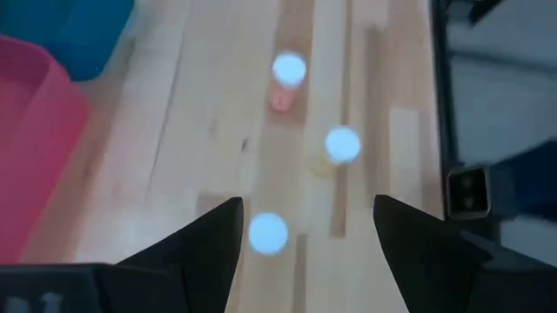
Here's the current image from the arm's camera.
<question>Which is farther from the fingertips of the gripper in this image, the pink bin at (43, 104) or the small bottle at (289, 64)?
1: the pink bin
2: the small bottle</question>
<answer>1</answer>
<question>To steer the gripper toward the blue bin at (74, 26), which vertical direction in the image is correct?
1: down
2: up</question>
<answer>2</answer>
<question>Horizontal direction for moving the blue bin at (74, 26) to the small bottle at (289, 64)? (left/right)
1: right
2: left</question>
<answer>1</answer>
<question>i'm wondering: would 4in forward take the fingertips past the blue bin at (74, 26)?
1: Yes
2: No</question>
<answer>2</answer>
